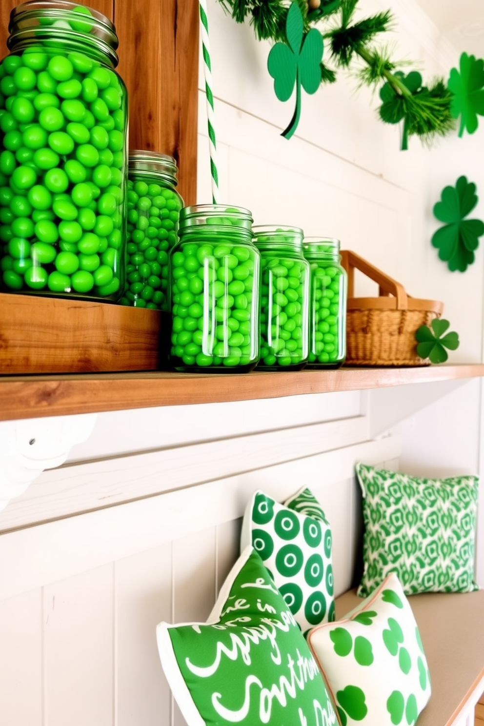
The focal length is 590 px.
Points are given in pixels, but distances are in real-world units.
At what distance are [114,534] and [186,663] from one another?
0.25m

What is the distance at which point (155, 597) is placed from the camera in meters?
1.03

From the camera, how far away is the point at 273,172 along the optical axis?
1.31m

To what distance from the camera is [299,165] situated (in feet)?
4.56

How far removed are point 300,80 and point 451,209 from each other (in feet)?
3.24

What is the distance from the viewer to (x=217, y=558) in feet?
3.84

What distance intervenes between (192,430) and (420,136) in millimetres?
1128

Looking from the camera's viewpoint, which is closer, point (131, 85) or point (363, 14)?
point (131, 85)

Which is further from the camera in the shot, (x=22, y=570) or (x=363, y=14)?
(x=363, y=14)

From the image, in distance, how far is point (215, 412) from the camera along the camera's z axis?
3.84ft

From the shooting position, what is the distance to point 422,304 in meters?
1.25

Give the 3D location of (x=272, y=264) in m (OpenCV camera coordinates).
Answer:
(0.04, -0.14, 0.82)

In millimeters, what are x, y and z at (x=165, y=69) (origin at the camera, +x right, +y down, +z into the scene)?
(-112, -431, 866)

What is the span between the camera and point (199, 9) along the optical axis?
917mm

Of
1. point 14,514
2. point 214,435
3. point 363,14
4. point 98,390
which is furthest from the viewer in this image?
point 363,14

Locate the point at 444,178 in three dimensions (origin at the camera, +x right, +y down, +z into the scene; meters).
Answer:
(0.68, -0.62, 1.99)

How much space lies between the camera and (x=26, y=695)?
2.74ft

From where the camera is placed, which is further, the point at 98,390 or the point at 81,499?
the point at 81,499

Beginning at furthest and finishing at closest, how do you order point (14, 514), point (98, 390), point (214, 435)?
point (214, 435), point (14, 514), point (98, 390)

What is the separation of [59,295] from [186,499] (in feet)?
1.97

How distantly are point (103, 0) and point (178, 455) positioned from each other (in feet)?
2.36

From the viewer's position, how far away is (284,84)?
1086mm

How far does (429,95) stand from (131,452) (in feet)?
4.06
